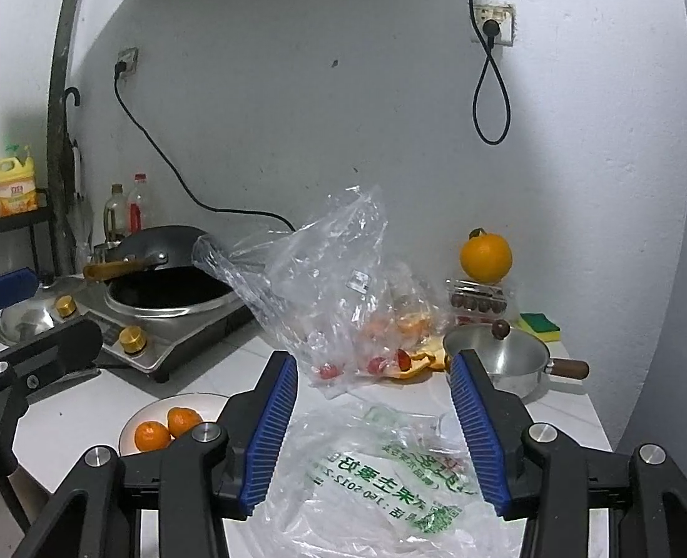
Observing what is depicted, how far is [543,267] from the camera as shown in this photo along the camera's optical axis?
727 mm

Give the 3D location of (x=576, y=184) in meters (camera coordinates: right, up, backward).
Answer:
(0.469, 0.187, -0.660)

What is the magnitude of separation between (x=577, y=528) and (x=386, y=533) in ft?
1.084

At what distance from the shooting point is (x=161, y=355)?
1.567 feet

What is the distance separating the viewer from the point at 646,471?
0.052m

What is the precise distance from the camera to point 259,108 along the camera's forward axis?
0.814m

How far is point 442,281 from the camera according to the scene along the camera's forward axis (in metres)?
0.799

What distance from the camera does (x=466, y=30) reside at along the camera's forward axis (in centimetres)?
63.8

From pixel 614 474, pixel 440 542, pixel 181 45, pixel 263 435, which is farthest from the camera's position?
pixel 181 45

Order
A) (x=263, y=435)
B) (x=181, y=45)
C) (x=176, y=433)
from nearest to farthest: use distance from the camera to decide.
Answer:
(x=263, y=435)
(x=176, y=433)
(x=181, y=45)

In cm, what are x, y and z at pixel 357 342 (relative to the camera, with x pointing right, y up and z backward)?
(2.0, -9.3, -56.1)

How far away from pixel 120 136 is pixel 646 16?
1.412 metres

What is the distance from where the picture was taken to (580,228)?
0.681 metres

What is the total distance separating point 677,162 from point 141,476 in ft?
3.115

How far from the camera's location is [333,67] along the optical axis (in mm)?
740

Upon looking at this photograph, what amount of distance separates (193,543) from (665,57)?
0.990 meters

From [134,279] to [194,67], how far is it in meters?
0.570

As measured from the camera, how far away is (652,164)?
0.590 metres

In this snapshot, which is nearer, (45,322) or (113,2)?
(45,322)

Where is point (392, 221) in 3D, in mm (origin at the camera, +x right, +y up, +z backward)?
(102, 120, -798)

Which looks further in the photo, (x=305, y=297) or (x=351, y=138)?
(x=351, y=138)

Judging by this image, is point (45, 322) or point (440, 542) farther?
point (45, 322)

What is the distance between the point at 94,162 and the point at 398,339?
1087mm
